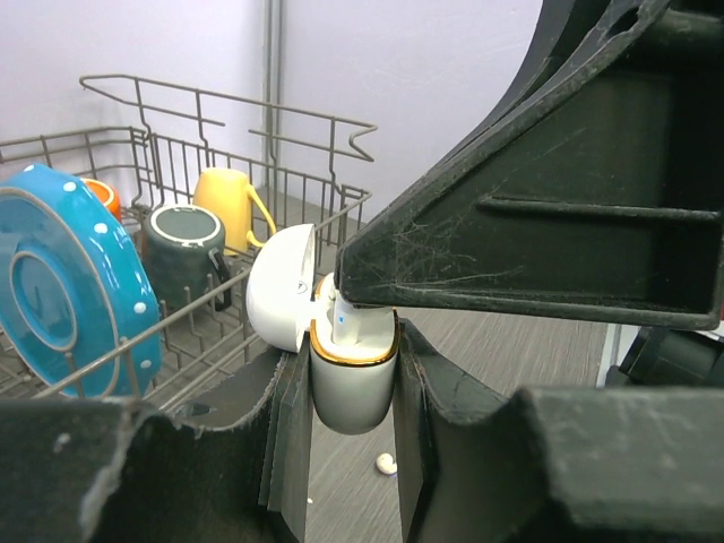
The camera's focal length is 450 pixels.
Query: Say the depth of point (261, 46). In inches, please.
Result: 33.8 inches
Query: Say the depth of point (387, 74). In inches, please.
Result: 30.6 inches
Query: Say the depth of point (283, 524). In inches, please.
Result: 3.1 inches
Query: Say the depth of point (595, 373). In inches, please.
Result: 21.8 inches
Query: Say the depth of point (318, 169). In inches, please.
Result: 36.5 inches
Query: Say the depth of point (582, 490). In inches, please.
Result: 1.2 inches
